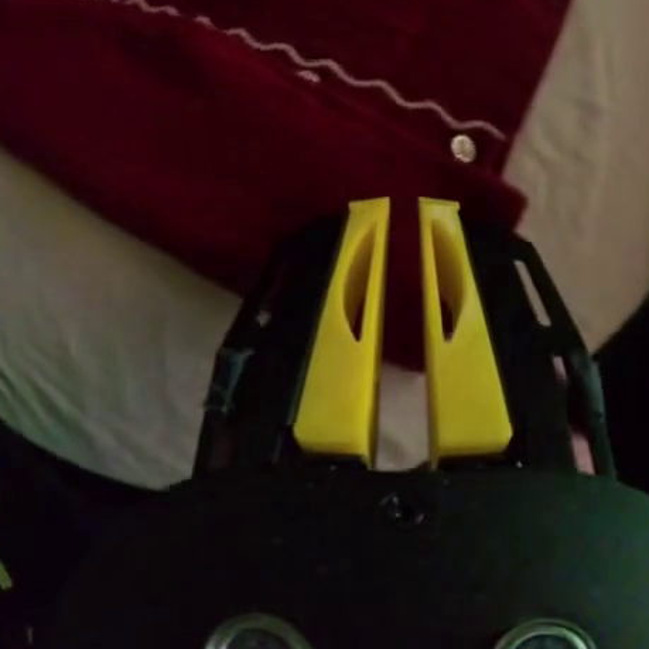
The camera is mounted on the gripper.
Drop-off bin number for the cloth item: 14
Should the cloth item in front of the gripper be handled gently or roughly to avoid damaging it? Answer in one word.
Gently
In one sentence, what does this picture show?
A black gripper with two yellow fingers reaches over a dark red cloth item with wavy pale trim and small buttons, lying on a pale fabric surface.
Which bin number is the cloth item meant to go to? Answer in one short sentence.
It should go to bin number 14.
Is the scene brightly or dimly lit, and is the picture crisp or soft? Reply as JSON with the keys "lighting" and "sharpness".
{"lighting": "dim", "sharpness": "soft"}
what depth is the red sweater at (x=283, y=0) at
8.3 in.
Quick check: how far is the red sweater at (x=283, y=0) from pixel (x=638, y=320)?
13.0 in.
